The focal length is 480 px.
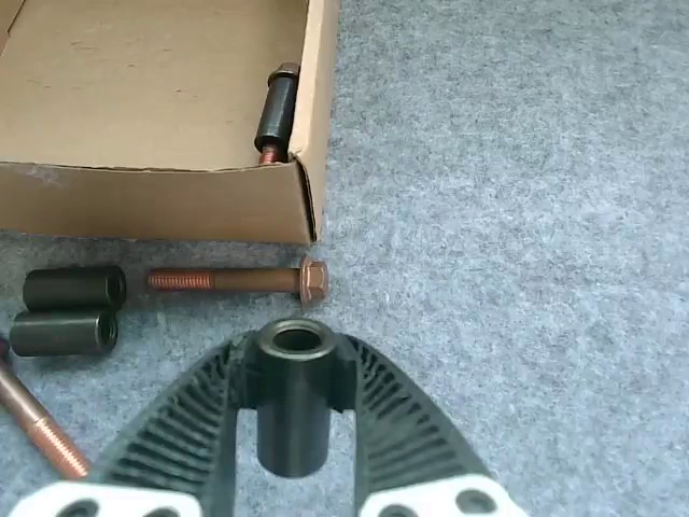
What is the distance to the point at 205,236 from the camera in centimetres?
20.5

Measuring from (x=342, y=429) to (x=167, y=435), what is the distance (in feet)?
0.348

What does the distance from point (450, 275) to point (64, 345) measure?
0.508ft

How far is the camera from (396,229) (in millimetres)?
217

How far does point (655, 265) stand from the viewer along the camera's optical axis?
0.670 ft

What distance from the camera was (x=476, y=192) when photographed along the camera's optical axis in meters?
0.222

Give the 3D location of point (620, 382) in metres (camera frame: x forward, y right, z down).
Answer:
(0.187, 0.102, 0.048)

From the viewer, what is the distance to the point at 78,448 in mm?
181

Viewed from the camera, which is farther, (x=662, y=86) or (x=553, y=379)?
(x=662, y=86)

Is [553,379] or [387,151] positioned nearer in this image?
[553,379]

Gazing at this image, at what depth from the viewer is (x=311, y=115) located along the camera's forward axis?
16.5 centimetres

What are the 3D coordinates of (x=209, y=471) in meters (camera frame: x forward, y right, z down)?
(0.082, -0.024, 0.036)

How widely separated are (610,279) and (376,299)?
0.321ft

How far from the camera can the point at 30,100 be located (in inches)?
9.80

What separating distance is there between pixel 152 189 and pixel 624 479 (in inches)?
7.65

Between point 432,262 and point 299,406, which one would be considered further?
point 432,262

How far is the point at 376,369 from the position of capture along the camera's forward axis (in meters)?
0.114

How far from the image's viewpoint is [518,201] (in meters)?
0.219

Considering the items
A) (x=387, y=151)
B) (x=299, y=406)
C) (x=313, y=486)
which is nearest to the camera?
(x=299, y=406)

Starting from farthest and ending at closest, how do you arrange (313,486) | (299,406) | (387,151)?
(387,151) > (313,486) > (299,406)

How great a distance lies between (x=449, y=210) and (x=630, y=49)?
136 millimetres

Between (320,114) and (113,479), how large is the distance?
0.148 meters

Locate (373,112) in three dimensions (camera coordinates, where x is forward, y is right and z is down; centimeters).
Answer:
(24.3, 1.0, -7.3)
